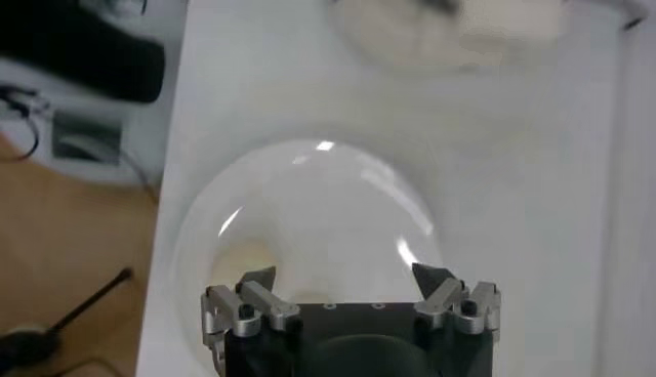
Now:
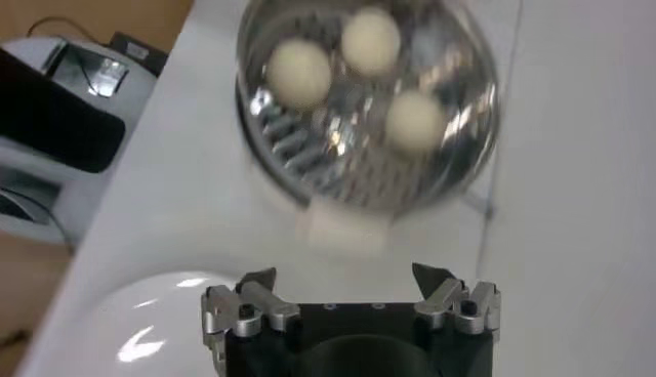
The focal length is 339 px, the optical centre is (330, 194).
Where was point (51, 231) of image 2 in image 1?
[124, 171]
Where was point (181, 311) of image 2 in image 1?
[293, 190]
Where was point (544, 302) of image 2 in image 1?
out of view
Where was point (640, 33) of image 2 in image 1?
out of view
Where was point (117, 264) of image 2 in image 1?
[212, 151]
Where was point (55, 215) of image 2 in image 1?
[124, 151]
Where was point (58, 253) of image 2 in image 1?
[137, 193]
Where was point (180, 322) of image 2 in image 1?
[294, 201]
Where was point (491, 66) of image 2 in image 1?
out of view
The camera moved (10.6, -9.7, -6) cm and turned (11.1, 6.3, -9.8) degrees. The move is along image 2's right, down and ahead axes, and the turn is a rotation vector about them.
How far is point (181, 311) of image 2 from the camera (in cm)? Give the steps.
In image 1: (293, 190)
Lens distortion: small
Corrected for the turn = (293, 190) rotated by (-11.1, -6.3, 9.8) degrees = (249, 247)
Disparity in x = 249 - 181 = 68 px
Pixels from centre = 249 - 330 = -81 px
Depth = (focal length × move right - pixels from centre × move ahead) / disparity = (339 × 10.6 - (-81) × (-6)) / 68 = (3593.4 - 486) / 68 = 3107.4 / 68 = 45.7 cm
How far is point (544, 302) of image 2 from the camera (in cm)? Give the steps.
In image 1: out of view, so can't triangulate
Depth ≈ 59.7 cm
